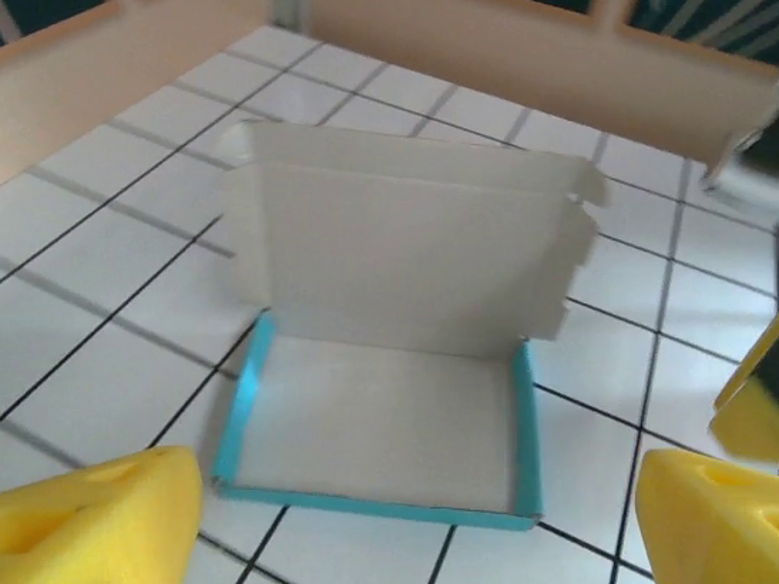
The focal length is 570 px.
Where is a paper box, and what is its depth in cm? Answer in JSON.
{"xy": [385, 419], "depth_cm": 40.1}
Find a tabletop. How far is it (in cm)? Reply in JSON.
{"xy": [86, 227], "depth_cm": 49.9}
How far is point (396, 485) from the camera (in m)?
0.37
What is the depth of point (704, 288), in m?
0.52
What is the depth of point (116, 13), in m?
0.57
